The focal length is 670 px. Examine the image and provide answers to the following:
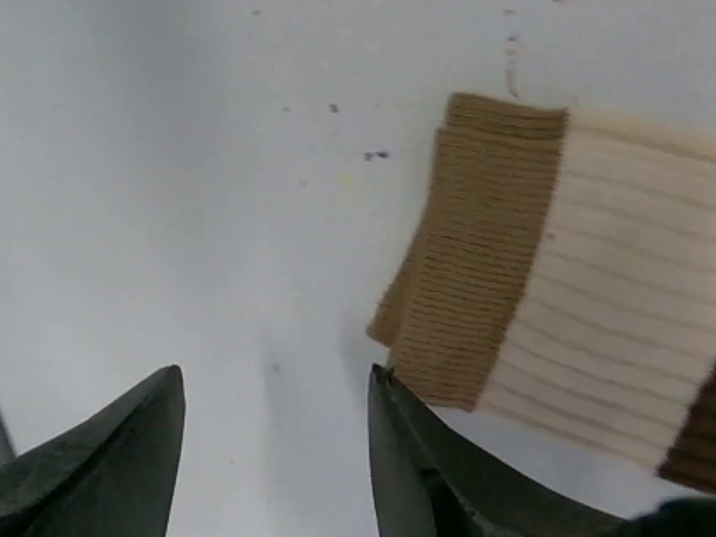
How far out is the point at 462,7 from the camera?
0.506 feet

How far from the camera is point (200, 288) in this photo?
0.206 metres

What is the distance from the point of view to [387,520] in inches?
4.52

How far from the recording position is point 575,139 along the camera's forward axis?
0.156m

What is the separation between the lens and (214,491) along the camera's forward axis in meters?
0.237

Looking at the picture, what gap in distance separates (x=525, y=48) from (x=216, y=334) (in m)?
0.121

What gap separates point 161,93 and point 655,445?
0.529 ft

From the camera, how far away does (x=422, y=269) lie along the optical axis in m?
0.174

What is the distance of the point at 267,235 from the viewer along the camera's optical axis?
191 mm

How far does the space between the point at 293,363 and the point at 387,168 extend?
0.068 m

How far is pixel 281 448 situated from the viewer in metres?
0.218

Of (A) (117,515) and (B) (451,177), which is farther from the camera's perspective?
(B) (451,177)

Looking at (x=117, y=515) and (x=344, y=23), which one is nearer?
(x=117, y=515)

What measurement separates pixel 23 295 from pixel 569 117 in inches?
7.55

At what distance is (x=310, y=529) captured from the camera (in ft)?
0.742

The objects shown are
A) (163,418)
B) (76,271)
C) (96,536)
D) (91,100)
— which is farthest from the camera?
(76,271)

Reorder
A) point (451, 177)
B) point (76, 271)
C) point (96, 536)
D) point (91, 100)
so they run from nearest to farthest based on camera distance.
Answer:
point (96, 536) < point (451, 177) < point (91, 100) < point (76, 271)

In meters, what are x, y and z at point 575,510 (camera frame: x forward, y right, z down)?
(0.075, 0.024, 0.027)

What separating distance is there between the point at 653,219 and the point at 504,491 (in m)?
0.096

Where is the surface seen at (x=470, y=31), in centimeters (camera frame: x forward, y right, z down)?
(15.5, 2.5, -5.3)

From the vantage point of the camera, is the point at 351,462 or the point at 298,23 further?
the point at 351,462

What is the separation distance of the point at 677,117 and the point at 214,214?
0.119 metres

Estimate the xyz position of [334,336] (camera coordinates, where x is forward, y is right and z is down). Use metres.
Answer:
(0.195, -0.007, 0.020)
